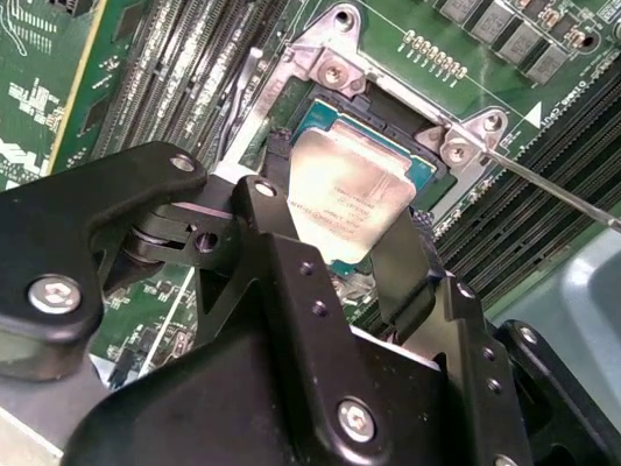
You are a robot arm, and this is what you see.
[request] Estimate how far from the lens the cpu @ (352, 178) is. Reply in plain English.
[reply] Somewhere near 5.7 inches.
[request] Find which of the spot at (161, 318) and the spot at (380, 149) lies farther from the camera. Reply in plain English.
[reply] The spot at (161, 318) is deeper.
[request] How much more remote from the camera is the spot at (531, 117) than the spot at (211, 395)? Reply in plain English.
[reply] Roughly 3.2 inches.
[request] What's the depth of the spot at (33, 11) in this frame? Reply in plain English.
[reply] I'd say 5.1 inches.
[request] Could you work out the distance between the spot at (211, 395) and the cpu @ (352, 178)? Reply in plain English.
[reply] About 3.7 inches, straight-line.
